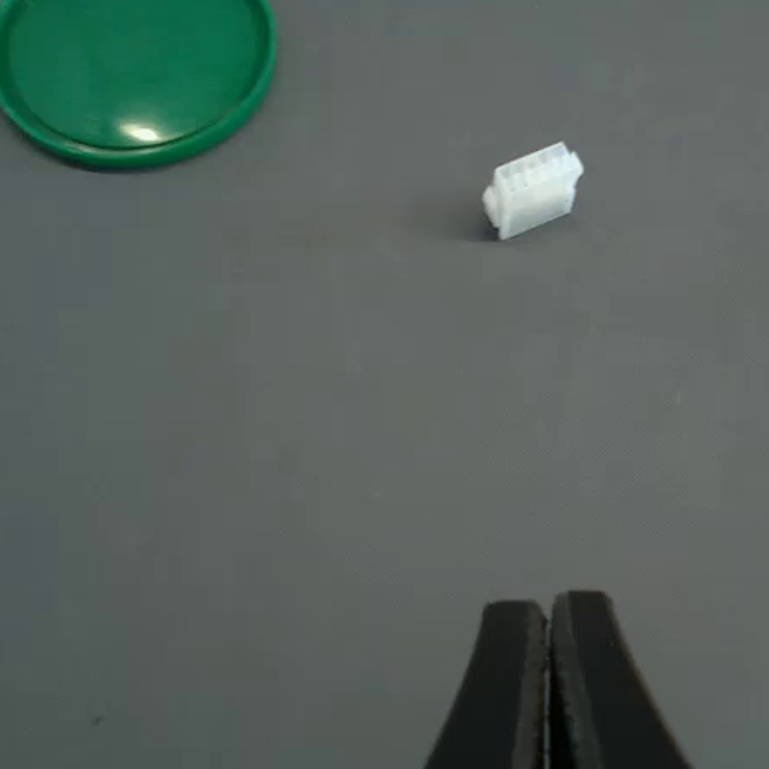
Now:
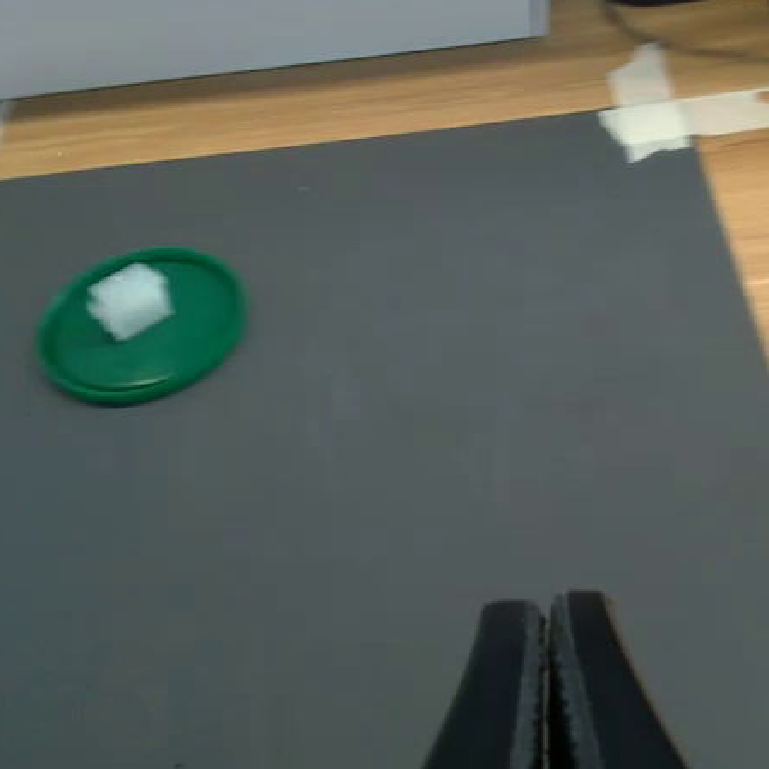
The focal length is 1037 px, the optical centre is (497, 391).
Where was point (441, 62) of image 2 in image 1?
out of view
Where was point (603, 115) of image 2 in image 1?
out of view
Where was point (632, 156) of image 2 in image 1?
out of view
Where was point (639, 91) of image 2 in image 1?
out of view
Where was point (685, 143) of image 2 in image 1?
out of view
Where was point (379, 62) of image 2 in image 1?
out of view
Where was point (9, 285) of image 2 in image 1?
out of view
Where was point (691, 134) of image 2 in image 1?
out of view
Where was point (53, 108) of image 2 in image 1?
out of view
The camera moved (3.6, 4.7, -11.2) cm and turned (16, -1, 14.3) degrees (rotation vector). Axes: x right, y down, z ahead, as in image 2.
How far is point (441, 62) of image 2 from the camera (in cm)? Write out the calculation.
Same point in image 1: out of view, so can't triangulate
Estimated depth ≈ 57.7 cm
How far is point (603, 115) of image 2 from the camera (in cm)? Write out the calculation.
Same point in image 1: out of view, so can't triangulate
Estimated depth ≈ 54.0 cm
